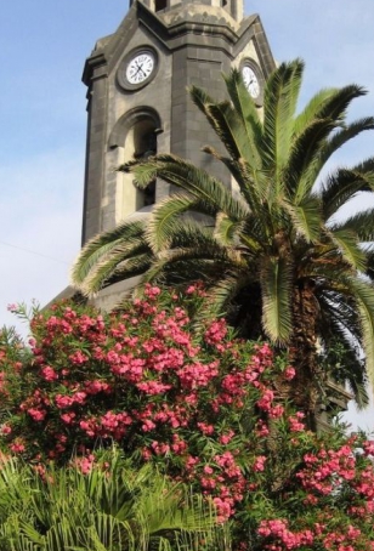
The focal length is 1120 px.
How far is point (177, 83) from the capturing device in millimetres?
27479

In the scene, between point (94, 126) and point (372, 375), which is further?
point (94, 126)

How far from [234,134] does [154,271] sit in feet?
8.96

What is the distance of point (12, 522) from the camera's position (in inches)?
524

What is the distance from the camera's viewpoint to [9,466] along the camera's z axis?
14.5 m

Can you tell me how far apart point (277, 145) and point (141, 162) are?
2.54 meters

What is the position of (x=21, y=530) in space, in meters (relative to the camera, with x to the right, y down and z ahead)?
(-1.98, 3.05, 13.32)

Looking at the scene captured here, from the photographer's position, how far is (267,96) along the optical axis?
59.4 feet

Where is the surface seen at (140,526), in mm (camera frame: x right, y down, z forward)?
(-563, 3020, 13471)

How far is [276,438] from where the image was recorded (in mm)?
16721

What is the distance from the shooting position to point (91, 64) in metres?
29.5

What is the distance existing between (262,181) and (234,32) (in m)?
11.1

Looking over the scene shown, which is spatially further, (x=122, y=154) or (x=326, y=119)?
(x=122, y=154)

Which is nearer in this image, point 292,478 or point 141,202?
point 292,478

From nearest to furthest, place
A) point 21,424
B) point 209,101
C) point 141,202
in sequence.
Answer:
1. point 21,424
2. point 209,101
3. point 141,202

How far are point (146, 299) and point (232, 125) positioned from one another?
3.81 m

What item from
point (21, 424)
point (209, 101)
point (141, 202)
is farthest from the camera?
point (141, 202)

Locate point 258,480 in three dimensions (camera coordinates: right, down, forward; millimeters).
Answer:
(1022, 2944, 16097)

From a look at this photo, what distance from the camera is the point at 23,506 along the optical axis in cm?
1359

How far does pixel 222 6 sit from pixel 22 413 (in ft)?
54.6

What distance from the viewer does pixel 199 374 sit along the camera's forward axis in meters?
15.5

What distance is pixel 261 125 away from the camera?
1921 cm

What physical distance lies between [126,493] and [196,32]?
1664 cm
